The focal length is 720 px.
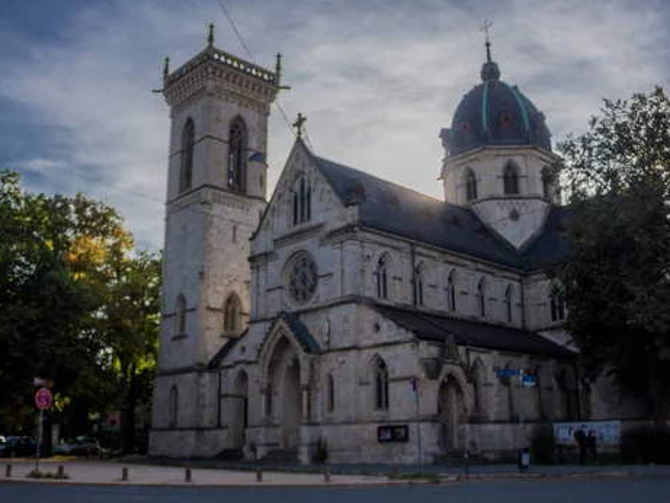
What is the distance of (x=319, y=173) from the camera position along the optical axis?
3883cm

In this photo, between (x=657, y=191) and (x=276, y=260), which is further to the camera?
(x=276, y=260)

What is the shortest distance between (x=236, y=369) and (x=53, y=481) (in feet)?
59.7

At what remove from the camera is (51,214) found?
4528cm

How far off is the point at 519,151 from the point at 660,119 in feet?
65.9

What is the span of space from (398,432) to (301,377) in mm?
6365

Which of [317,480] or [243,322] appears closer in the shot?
[317,480]

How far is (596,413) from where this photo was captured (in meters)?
39.2

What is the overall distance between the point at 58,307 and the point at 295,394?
13.9 meters

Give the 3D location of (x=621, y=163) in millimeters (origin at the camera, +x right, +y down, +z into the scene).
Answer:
(12848, -3945, 31937)

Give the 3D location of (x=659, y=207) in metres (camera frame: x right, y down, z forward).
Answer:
(13.19, -1.80, 28.93)

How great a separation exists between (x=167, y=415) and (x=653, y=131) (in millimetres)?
31974

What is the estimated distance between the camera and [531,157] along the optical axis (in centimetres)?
5129

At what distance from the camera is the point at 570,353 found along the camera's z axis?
41.4 meters

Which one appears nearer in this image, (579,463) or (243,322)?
(579,463)

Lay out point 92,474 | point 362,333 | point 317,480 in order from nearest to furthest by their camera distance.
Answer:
point 317,480 → point 92,474 → point 362,333

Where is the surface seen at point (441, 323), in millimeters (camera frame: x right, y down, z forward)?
(5609, 3802, 37813)

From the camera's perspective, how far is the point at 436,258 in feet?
132

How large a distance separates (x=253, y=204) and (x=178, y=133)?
783 cm

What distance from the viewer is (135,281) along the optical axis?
1941 inches

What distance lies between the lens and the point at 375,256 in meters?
36.8

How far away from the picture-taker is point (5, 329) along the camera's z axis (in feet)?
122

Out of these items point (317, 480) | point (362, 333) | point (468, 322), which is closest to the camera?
point (317, 480)
